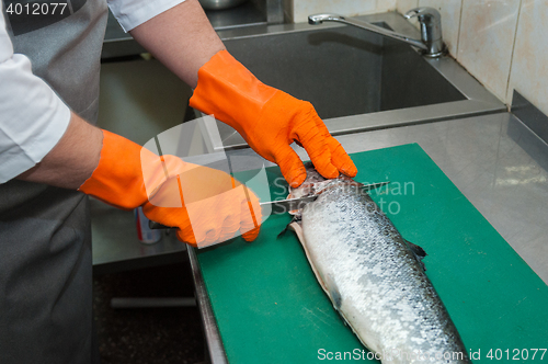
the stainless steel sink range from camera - 143.6 cm
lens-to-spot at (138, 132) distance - 157.2 cm
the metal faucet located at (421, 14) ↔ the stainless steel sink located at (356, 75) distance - 23.4 cm
